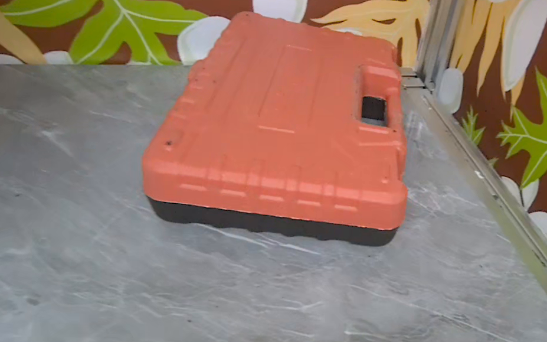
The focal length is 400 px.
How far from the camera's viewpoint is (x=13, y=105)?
44.2 centimetres

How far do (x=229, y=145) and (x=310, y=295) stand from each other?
118mm

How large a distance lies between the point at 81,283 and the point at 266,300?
11.6 cm

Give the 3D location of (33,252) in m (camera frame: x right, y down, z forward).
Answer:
(-0.151, 0.053, 0.318)

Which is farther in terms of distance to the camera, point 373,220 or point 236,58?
point 236,58

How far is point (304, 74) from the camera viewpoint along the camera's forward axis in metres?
0.398

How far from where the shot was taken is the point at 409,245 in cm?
31.3

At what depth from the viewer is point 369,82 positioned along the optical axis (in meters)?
0.416

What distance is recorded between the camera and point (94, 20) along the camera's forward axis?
0.512 m

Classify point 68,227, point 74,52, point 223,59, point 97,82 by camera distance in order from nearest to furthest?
1. point 68,227
2. point 223,59
3. point 97,82
4. point 74,52

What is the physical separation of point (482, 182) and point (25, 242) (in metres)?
0.399

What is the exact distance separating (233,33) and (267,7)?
10.1 cm

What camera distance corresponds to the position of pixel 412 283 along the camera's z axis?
28.6 centimetres

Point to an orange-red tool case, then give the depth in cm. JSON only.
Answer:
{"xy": [277, 137], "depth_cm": 32.4}

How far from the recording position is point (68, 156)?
0.392 m

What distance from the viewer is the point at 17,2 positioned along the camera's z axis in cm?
49.5

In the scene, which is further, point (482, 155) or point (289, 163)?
point (482, 155)

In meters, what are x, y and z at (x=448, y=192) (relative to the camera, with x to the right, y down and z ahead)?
(0.171, 0.019, 0.360)
